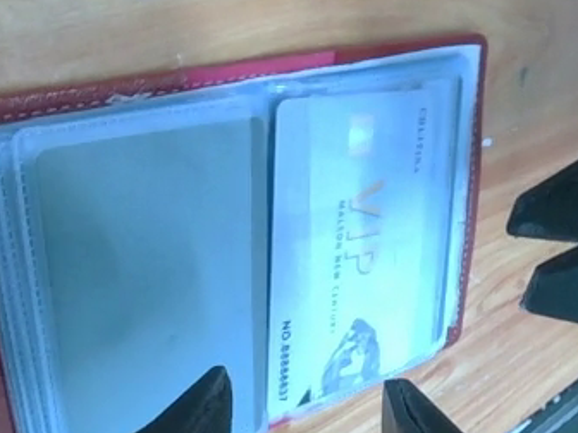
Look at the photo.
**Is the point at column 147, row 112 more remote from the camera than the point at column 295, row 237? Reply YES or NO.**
NO.

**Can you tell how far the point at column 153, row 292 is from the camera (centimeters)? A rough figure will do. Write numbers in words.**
Seventeen centimetres.

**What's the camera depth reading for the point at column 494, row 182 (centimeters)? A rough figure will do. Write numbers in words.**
Twenty-five centimetres.

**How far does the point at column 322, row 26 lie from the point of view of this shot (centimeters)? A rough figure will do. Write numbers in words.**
Nineteen centimetres.

